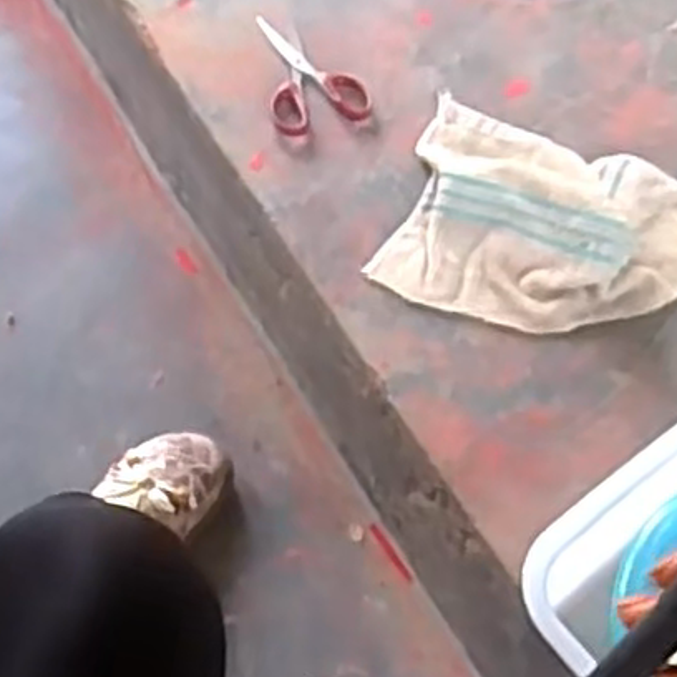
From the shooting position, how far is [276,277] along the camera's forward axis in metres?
0.92

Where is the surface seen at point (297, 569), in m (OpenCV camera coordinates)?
(-0.035, 0.196, 0.904)

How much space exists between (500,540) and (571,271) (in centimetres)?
22.4

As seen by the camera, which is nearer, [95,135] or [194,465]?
[194,465]

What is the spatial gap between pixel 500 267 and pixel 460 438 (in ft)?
0.49

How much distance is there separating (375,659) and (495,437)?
0.726ft

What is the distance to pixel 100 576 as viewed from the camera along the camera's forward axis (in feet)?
1.45

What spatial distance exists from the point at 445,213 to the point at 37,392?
40.0 cm

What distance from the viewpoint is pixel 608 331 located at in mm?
834

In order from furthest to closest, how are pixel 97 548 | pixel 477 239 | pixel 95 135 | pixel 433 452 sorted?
pixel 95 135 > pixel 477 239 > pixel 433 452 > pixel 97 548

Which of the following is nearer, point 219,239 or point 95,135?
point 219,239

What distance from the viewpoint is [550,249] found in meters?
0.85

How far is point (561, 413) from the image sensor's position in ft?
2.58

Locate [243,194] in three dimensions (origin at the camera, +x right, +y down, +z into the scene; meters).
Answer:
(-0.080, -0.119, 0.901)

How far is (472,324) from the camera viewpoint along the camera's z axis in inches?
32.63

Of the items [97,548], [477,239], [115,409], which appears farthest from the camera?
[115,409]

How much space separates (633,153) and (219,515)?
1.504 ft

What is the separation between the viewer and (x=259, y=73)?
956 millimetres

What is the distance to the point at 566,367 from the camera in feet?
2.66

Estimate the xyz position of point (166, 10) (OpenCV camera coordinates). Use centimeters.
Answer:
(-15.9, -30.0, 99.5)

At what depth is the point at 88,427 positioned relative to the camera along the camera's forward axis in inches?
37.40

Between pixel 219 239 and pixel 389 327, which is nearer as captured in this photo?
pixel 389 327

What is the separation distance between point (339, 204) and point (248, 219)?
81 millimetres
